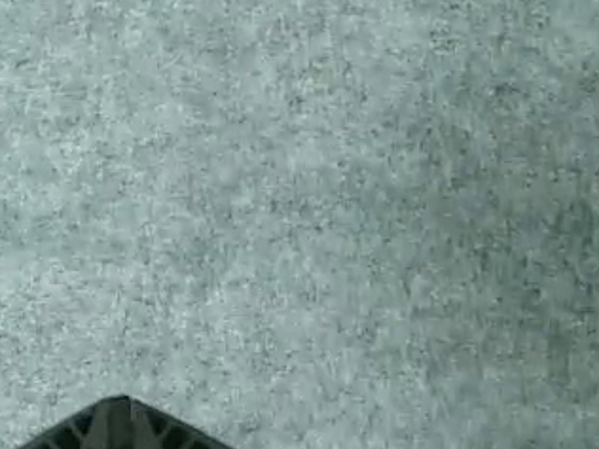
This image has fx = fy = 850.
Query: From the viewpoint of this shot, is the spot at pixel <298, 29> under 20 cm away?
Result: nope
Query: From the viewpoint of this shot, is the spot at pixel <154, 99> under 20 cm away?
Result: nope
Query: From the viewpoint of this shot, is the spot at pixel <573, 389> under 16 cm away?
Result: nope
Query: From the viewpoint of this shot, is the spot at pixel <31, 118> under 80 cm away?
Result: yep
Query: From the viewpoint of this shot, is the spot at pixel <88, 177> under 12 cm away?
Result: nope
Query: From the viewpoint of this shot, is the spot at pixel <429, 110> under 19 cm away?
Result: nope
